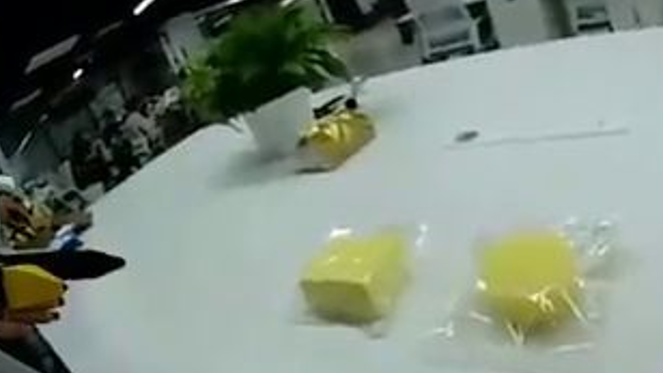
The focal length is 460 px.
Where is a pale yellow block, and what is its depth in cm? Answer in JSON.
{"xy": [354, 279], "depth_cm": 39.6}
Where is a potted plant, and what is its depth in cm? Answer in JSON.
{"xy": [259, 74], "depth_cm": 88.0}
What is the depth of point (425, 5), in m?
3.431
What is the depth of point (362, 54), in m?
5.188
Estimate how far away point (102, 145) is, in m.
4.833
